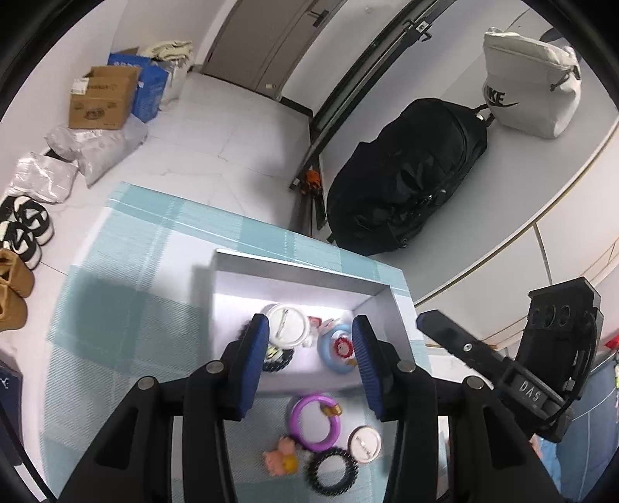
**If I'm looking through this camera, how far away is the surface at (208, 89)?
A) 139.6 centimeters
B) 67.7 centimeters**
A

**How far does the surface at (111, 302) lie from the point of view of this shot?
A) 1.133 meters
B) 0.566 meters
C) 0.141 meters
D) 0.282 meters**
C

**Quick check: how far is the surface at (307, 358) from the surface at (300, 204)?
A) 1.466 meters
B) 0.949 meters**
B

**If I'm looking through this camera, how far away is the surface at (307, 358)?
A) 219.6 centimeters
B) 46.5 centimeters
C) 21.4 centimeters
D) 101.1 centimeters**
C

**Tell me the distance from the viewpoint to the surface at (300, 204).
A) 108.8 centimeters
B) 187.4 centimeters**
A

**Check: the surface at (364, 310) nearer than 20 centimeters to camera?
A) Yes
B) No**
B

